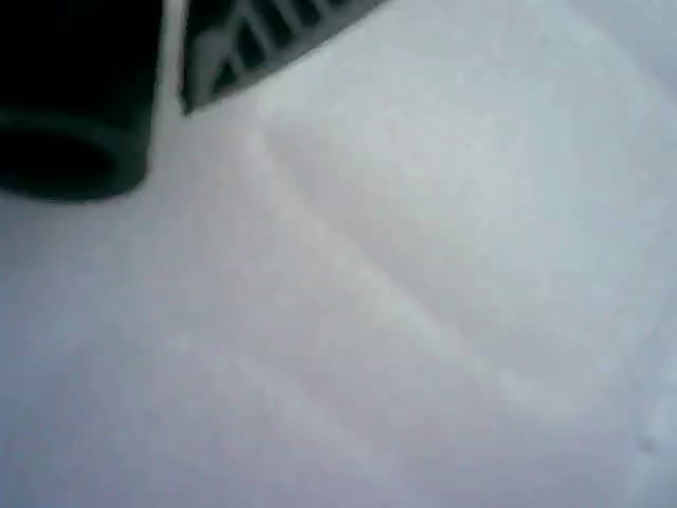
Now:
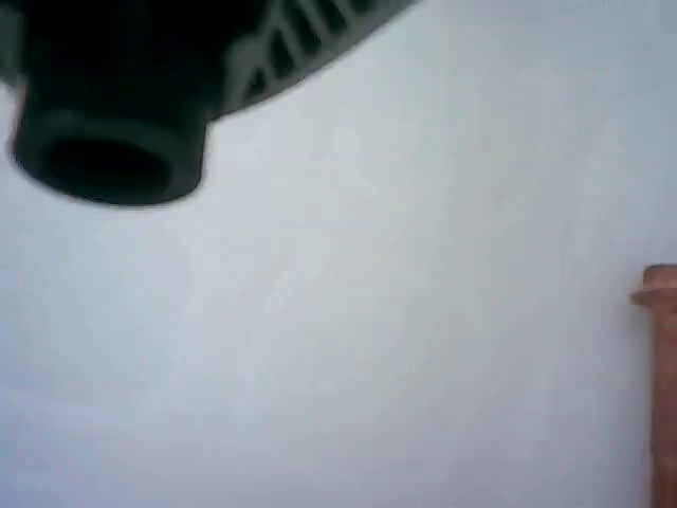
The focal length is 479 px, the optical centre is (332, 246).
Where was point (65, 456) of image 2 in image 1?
out of view
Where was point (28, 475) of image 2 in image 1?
out of view
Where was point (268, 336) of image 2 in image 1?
out of view
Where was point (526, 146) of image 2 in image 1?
out of view
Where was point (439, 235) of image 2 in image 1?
out of view
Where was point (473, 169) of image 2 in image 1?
out of view
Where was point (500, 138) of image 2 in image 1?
out of view
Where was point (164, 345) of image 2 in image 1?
out of view
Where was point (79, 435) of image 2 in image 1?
out of view
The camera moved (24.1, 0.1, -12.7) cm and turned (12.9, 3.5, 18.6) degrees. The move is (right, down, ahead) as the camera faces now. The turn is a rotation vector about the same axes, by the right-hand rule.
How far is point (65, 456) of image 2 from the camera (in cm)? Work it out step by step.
Same point in image 1: out of view, so can't triangulate
Estimated depth ≈ 28.3 cm
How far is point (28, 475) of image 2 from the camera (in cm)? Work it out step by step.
Same point in image 1: out of view, so can't triangulate
Estimated depth ≈ 28.4 cm
